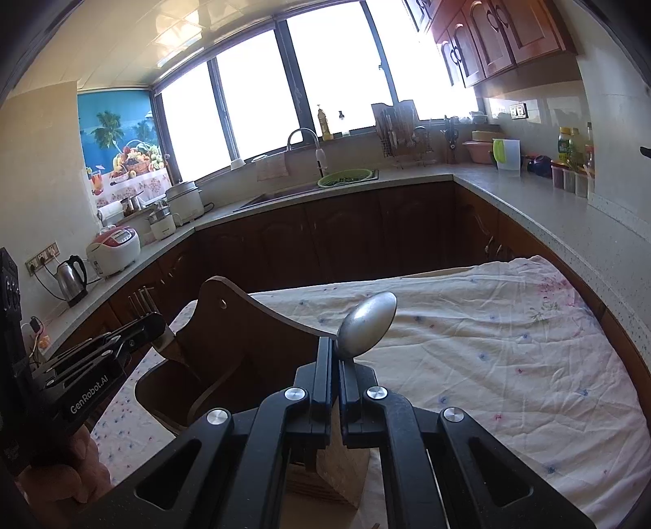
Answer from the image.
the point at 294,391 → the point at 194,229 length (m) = 1.51
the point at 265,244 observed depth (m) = 1.30
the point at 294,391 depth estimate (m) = 0.08
